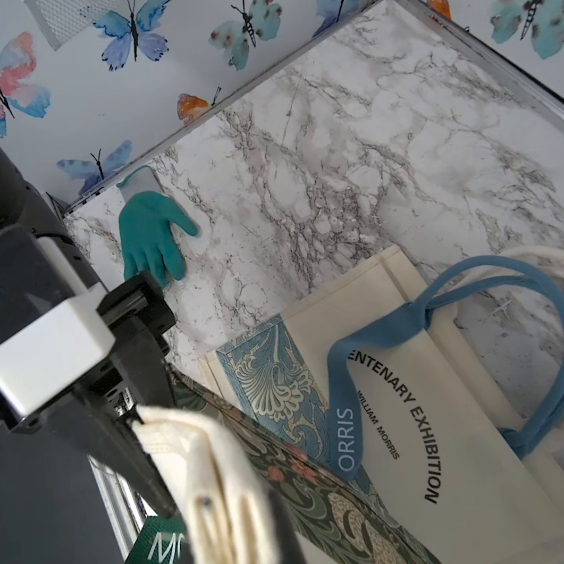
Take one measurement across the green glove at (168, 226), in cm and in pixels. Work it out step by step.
Physical size ≈ 12.9 cm
Opposite edges: (119, 227), (196, 226)
Apparent size = sqrt((196 - 119)^2 + (227 - 226)^2) = 77 px
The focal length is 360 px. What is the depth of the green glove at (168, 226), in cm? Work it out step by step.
Depth = focal length * physical size / apparent size = 360 * 12.9 / 77 = 60.3 cm
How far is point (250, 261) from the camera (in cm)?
54.5
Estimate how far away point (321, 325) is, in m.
0.475
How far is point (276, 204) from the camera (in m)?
0.565
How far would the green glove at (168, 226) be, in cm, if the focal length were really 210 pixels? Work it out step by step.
Depth = focal length * physical size / apparent size = 210 * 12.9 / 77 = 35.2 cm
